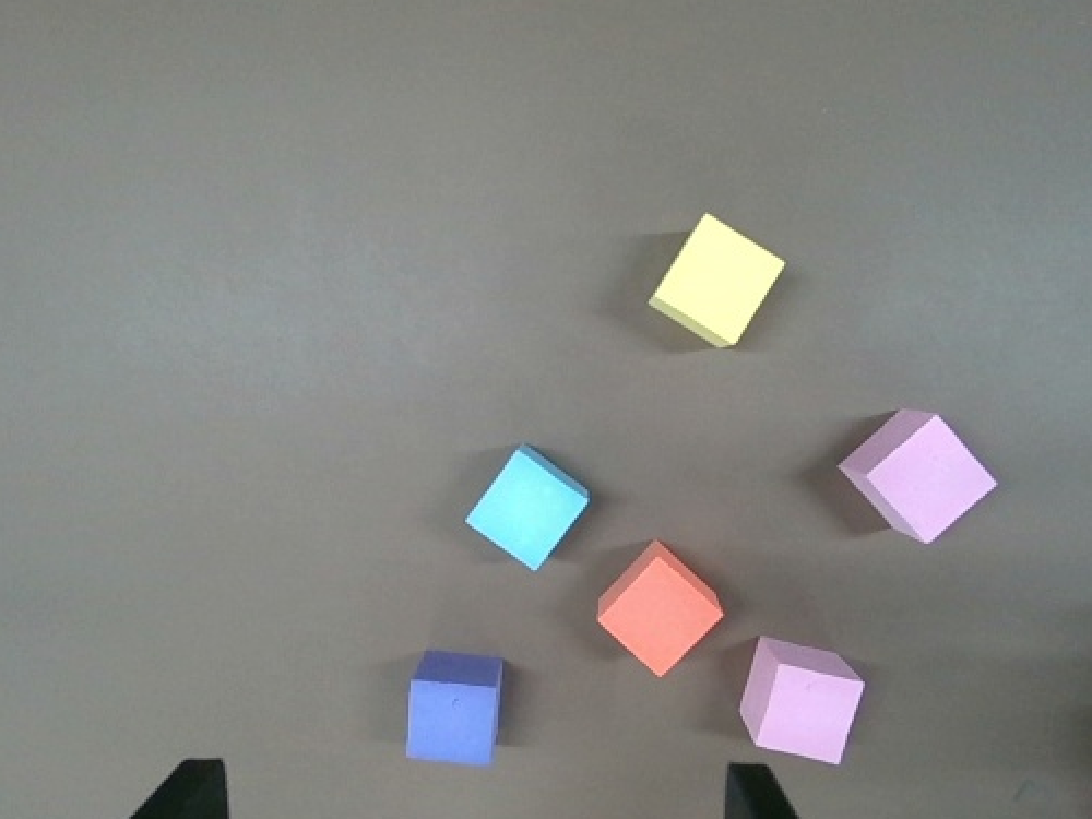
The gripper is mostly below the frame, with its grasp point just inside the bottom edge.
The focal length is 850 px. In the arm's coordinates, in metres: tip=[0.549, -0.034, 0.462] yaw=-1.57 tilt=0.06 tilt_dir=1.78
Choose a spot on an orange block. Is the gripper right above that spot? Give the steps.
Orange block: at (660, 608)
Where the gripper would land: (549, 523)
Offset right in the image ≈ 0.074 m
Offset up in the image ≈ -0.059 m
Image right, in the arm's axes = (cos(yaw), sin(yaw)) = (cos(-1.57), sin(-1.57)) = (0.001, -1.000)
Image up, in the arm's axes = (-sin(yaw), cos(yaw)) = (1.000, 0.001)
Move = offset right × image right + offset up × image up = 0.074 × (0.001, -1.000) + (-0.059) × (1.000, 0.001) = (-0.059, -0.074) m
Goal = tip + move = (0.549, -0.034) + (-0.059, -0.074) = (0.490, -0.108) m
Distance to move = √((-0.059)² + (-0.074)²) = 0.095 m
Lined up (within 0.02 m)? 0.095 ≥ 0.02, so no
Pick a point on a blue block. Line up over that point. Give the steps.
Blue block: at (533, 503)
Where the gripper would land: (549, 523)
Offset right in the image ≈ -0.010 m
Offset up in the image ≈ 0.014 m
Image right, in the arm's axes = (cos(yaw), sin(yaw)) = (cos(-1.57), sin(-1.57)) = (0.001, -1.000)
Image up, in the arm's axes = (-sin(yaw), cos(yaw)) = (1.000, 0.001)
Move = offset right × image right + offset up × image up = -0.010 × (0.001, -1.000) + 0.014 × (1.000, 0.001) = (0.014, 0.010) m
Goal = tip + move = (0.549, -0.034) + (0.014, 0.010) = (0.563, -0.024) m
Distance to move = √(0.014² + 0.010²) = 0.017 m
Lined up already (within 0.02 m)? 0.017 < 0.02, so yes
